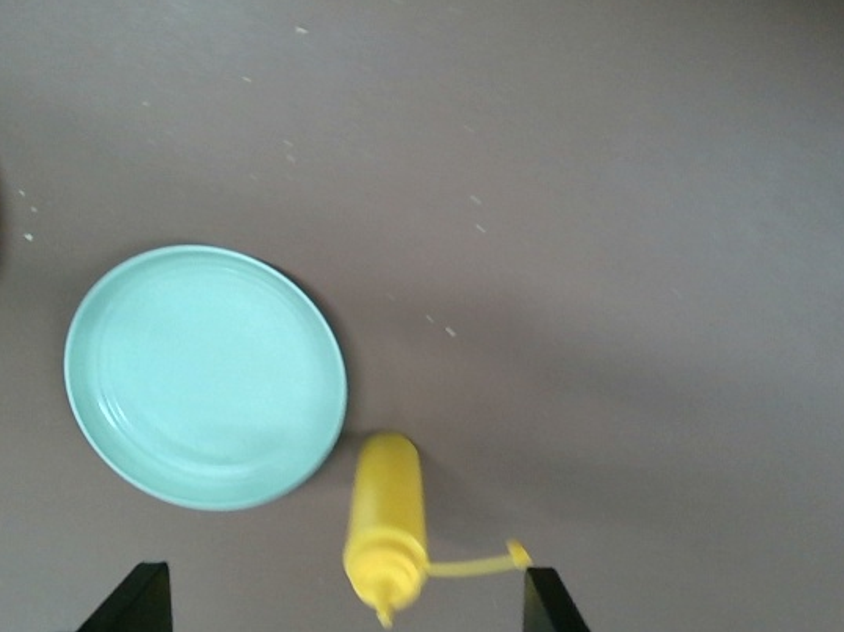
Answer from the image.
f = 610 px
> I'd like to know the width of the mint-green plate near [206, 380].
approximately 20.0 cm
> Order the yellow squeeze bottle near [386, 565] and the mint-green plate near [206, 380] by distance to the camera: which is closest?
the yellow squeeze bottle
